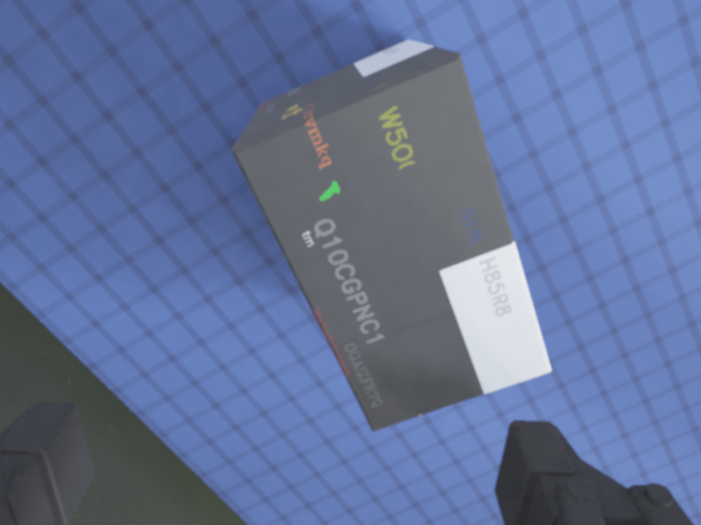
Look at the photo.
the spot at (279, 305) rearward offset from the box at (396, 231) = 0.073 meters
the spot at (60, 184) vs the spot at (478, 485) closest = The spot at (60, 184)
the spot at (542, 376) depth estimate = 0.194 meters
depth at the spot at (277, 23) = 0.138 meters
